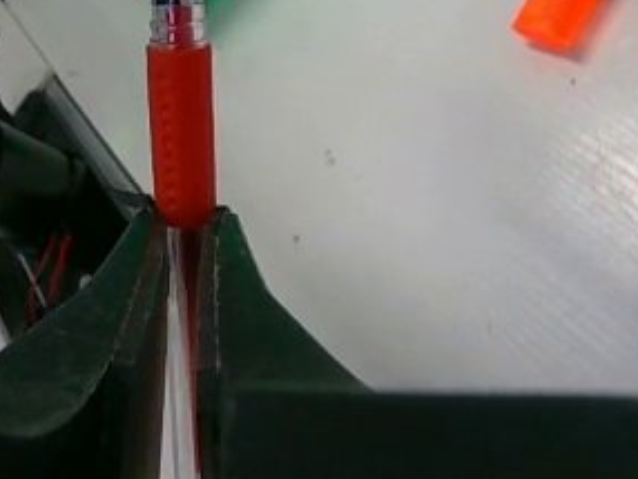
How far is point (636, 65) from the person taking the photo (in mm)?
327

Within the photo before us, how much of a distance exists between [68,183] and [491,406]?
0.48m

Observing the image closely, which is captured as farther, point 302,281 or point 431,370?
point 302,281

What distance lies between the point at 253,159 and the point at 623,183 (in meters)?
0.18

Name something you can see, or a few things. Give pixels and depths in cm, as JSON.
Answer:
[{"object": "red pen", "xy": [181, 119], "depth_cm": 13.2}]

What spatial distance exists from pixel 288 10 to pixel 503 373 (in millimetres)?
224

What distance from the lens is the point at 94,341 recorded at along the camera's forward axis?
9.0cm

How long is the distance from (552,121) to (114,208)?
24.5 cm

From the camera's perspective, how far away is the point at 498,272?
1.106 feet

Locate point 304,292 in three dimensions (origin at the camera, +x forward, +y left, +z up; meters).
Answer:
(0.390, 0.007, -0.023)

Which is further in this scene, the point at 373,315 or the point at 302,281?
the point at 302,281

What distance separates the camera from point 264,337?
0.09m

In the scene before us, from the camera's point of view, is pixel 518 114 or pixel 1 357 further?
pixel 518 114

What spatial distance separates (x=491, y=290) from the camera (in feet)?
1.10

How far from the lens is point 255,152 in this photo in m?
0.43

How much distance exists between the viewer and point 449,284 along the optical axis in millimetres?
348

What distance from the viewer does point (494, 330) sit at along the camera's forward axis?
332 millimetres

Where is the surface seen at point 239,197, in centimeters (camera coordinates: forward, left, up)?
(43.2, 3.9, 2.1)
